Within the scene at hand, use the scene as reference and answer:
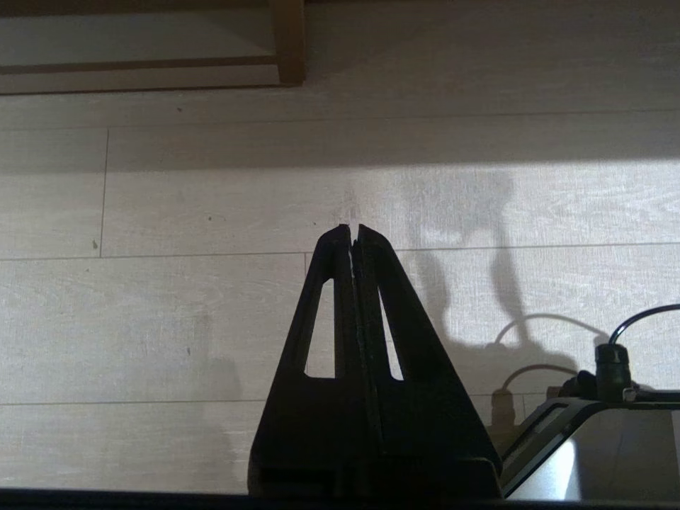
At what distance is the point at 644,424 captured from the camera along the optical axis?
0.38 meters

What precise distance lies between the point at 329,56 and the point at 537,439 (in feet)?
1.85

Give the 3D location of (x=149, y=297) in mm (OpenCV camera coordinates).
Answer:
(-260, 58, 614)

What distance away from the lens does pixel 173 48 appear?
59.8 centimetres

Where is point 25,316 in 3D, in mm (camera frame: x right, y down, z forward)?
(-431, 85, 602)

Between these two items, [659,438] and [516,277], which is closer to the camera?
[659,438]

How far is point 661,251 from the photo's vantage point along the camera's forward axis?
0.66 metres

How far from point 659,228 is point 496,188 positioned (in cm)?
22.8

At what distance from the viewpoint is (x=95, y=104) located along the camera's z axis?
65.8 cm

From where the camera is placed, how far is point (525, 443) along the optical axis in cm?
40.7

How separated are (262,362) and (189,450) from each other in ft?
0.48

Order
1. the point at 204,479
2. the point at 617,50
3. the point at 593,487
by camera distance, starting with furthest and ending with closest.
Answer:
the point at 617,50 → the point at 204,479 → the point at 593,487

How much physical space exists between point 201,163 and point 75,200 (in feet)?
0.61

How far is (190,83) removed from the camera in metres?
0.65

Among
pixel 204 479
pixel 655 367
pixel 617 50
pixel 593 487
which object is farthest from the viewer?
pixel 617 50

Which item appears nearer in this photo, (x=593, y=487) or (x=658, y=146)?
(x=593, y=487)

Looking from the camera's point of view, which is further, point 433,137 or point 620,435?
point 433,137

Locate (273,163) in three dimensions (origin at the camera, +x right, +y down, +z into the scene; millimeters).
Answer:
(-96, -131, 655)

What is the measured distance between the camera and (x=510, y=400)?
0.61 meters

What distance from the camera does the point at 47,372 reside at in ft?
1.94

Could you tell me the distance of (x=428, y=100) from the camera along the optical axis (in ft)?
2.23

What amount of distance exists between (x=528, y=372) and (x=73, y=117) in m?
0.73

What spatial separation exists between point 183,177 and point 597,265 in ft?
1.92
